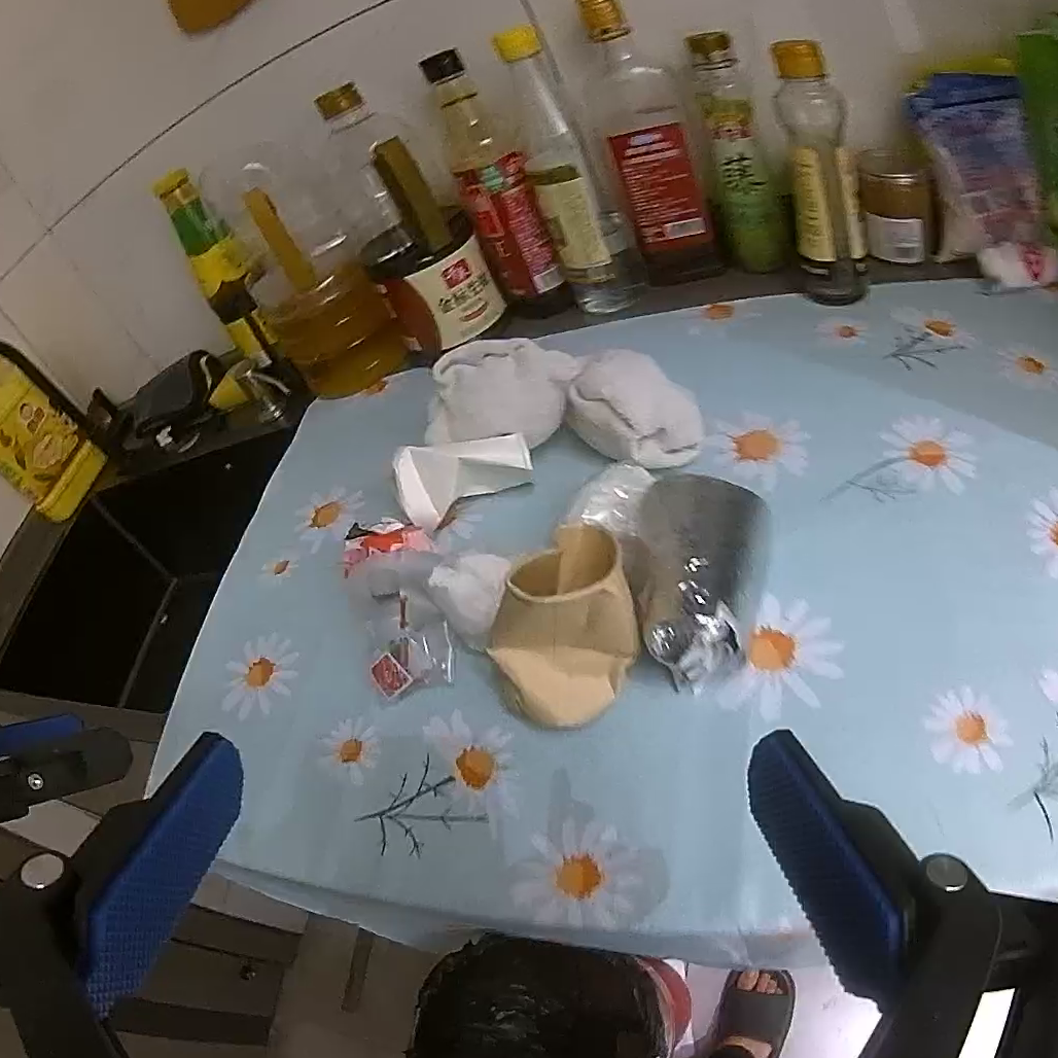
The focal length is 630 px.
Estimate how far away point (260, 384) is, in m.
0.582
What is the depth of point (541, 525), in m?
0.374
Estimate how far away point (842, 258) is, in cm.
36.0
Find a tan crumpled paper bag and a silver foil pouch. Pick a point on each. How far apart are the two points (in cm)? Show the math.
Tan crumpled paper bag: pixel (566, 629), depth ≈ 24.9 cm
Silver foil pouch: pixel (694, 564), depth ≈ 24.9 cm
Gap across the image ≈ 5.9 cm
Depth gap = 24.9 - 24.9 = 0.0 cm
Distance = sqrt(gap across the image^2 + depth gap^2) = sqrt(5.9^2 + 0.0^2) = 5.9 cm
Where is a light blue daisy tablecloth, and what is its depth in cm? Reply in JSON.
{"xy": [958, 542], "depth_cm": 25.4}
